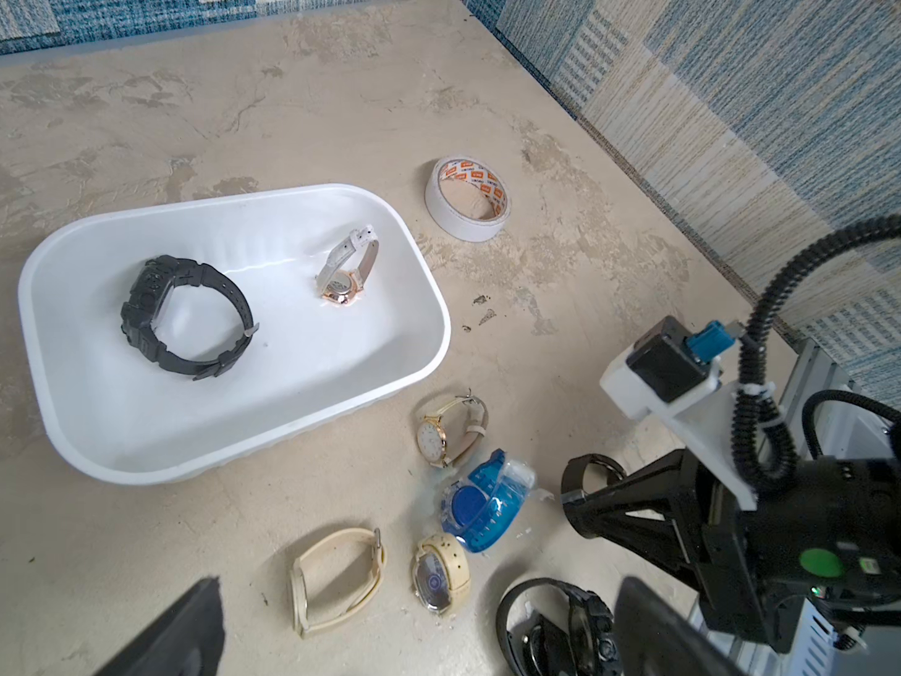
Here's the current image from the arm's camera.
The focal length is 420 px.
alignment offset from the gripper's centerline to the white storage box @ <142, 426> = Left by 18.1 cm; down by 7.0 cm.
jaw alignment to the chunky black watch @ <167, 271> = Left by 16.4 cm; up by 1.4 cm.
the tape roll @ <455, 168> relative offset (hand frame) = Right by 3.7 cm; up by 5.8 cm; forward by 42.1 cm.
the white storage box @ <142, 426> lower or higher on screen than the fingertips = Higher.
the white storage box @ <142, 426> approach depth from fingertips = 16.0 cm.
